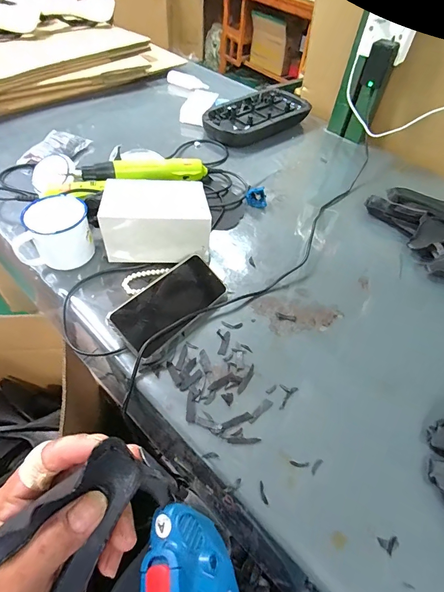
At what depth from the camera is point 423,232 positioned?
24.12 inches

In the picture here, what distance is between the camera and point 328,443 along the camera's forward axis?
389mm

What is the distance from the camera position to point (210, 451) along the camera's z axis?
0.375 meters

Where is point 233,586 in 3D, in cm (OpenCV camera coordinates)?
(0.6, 14.9, 17.4)

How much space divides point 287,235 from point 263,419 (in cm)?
34.2

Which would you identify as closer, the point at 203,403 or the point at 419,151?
the point at 203,403

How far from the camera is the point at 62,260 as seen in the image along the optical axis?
0.514 m

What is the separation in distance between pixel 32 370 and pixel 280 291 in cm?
87.5

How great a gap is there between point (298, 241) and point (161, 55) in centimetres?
85.5

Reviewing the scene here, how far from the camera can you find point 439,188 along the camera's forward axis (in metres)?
0.761

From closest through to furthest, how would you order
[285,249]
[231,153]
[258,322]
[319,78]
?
1. [258,322]
2. [285,249]
3. [231,153]
4. [319,78]

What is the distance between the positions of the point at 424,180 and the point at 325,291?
471 mm

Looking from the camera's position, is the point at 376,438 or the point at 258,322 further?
the point at 258,322

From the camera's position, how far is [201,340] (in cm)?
46.2

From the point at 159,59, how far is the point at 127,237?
82.8cm

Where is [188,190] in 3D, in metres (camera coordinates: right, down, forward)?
(-0.051, -0.161, 0.518)

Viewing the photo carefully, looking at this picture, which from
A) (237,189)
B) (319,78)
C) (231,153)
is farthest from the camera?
(319,78)

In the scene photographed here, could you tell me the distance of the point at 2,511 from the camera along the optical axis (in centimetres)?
18.6

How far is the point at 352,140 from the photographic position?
86.2 centimetres

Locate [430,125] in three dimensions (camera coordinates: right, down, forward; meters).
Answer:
(0.467, -0.383, 0.763)

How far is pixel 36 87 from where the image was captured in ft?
2.759

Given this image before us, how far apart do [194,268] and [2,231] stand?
351 mm

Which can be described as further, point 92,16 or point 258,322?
point 92,16
